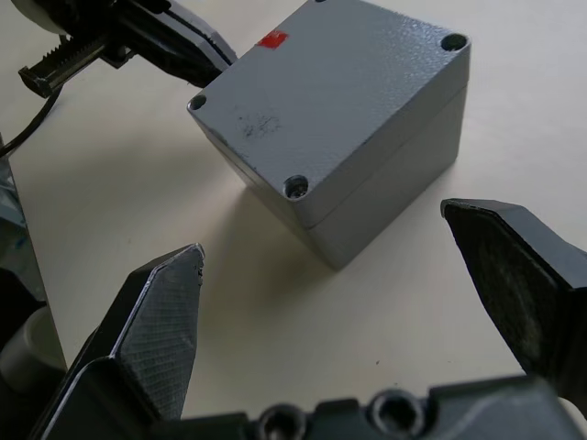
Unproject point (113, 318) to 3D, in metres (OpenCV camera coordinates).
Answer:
(-0.034, 0.019, 0.067)

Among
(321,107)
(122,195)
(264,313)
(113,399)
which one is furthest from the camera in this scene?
(122,195)

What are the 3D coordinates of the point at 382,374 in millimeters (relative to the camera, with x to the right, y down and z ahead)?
(30, 55, 123)

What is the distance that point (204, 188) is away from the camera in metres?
0.186

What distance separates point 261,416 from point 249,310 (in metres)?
0.094

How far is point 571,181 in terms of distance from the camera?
138 mm

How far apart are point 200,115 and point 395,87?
0.070 metres

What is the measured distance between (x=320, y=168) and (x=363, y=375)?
0.074 m

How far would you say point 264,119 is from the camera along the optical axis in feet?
0.393

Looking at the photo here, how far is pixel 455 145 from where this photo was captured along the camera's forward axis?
0.146 metres

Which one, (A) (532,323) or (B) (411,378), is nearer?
(A) (532,323)

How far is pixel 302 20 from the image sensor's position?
143mm

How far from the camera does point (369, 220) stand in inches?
5.31

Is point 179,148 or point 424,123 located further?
point 179,148

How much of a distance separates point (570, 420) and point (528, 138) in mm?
140

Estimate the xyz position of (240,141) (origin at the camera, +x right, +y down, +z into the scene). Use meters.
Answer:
(-0.018, -0.025, 0.119)

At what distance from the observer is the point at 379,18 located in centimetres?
12.9

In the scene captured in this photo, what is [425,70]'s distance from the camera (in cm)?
11.0

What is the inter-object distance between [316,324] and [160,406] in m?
0.079

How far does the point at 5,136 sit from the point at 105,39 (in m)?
0.147

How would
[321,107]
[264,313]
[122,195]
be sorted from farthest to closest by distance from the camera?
[122,195], [264,313], [321,107]

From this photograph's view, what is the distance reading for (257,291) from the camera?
0.150 m

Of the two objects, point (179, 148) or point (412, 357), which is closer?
point (412, 357)
